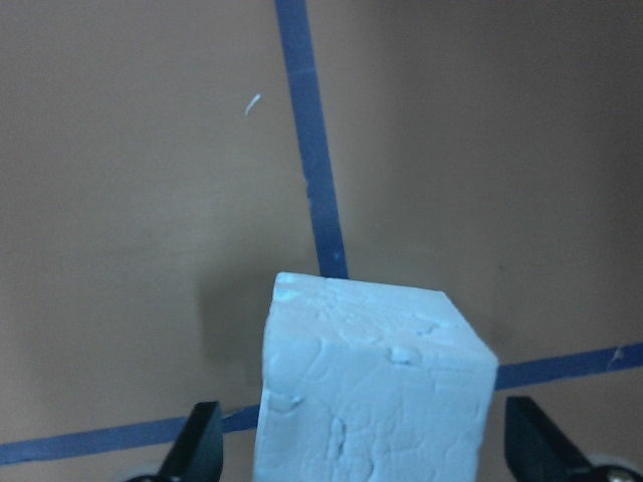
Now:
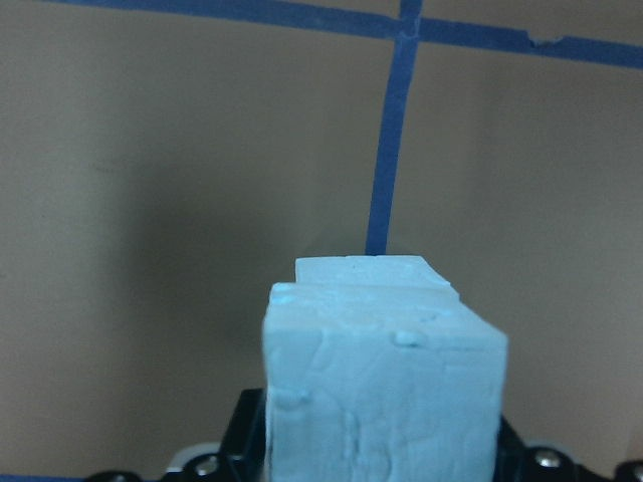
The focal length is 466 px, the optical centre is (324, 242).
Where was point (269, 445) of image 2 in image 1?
moved
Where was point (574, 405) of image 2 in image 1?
out of view
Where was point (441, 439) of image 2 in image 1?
moved
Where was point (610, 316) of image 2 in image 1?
out of view
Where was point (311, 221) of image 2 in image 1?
out of view
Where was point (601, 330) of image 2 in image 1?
out of view
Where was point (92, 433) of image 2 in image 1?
out of view
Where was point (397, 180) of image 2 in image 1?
out of view
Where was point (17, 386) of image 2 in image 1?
out of view
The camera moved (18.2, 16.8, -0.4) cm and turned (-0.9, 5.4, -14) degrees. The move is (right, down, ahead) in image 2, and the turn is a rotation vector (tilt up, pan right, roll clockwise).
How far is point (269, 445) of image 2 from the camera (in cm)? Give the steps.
In image 1: it moved, so can't triangulate
Depth by eye ≈ 11.6 cm
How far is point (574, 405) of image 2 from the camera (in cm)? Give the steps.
In image 1: out of view, so can't triangulate
Depth by eye ≈ 25.2 cm
